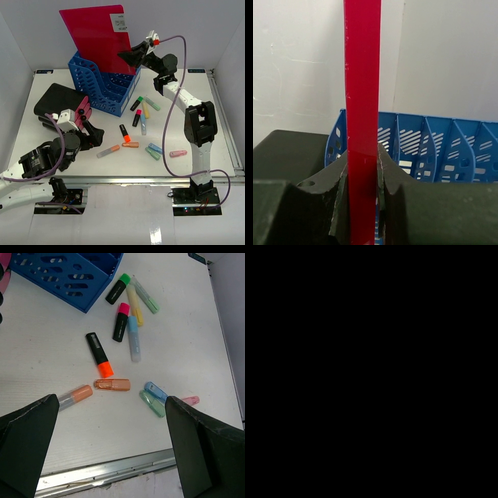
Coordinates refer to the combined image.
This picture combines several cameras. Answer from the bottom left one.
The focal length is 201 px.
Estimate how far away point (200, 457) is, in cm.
8.6
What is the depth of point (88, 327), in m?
0.456
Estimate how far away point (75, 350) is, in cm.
42.7
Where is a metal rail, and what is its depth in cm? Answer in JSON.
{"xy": [107, 470], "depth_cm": 40.5}
